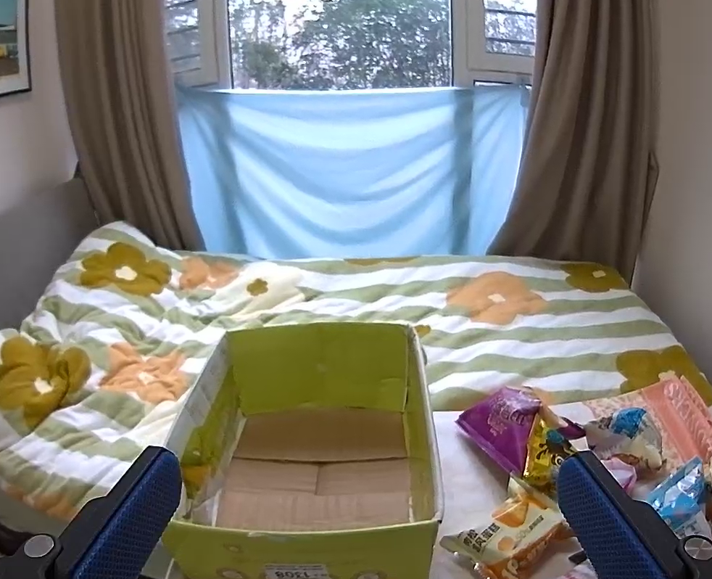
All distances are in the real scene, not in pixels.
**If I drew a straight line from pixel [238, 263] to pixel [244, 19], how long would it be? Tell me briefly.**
Going straight from pixel [238, 263] to pixel [244, 19] covers 0.94 m.

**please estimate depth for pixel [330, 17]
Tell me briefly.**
Measured from the camera, pixel [330, 17] is 1.43 m away.

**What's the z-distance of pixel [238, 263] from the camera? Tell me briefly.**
The depth of pixel [238, 263] is 1.47 m.

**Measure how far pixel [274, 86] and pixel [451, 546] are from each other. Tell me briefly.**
As the crow flies, pixel [274, 86] to pixel [451, 546] is 1.59 m.

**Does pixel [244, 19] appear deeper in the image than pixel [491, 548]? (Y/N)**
Y

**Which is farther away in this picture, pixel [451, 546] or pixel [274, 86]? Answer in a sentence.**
From the camera's viewpoint, the farther of pixel [451, 546] and pixel [274, 86] is pixel [274, 86].

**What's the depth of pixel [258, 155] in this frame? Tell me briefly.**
The camera sees pixel [258, 155] at a depth of 1.63 m.

